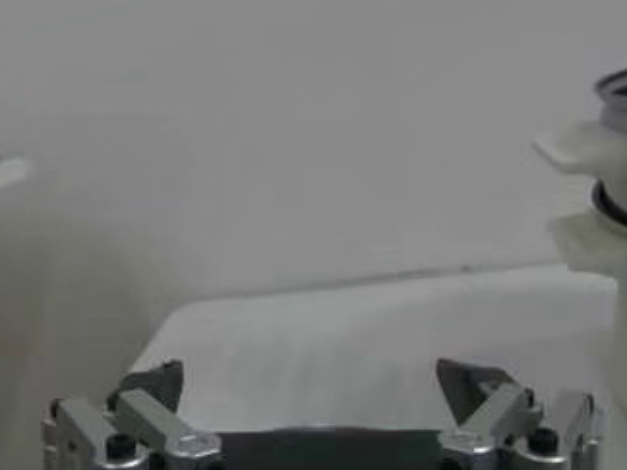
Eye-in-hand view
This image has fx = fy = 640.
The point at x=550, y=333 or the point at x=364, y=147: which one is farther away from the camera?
point at x=364, y=147

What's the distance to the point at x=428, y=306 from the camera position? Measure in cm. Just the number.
65.9

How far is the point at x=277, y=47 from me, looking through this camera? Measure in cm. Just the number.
68.1

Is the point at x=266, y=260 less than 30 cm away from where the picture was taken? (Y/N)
N

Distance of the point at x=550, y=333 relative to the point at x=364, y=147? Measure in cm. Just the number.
27.3

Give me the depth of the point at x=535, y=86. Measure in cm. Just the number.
66.5

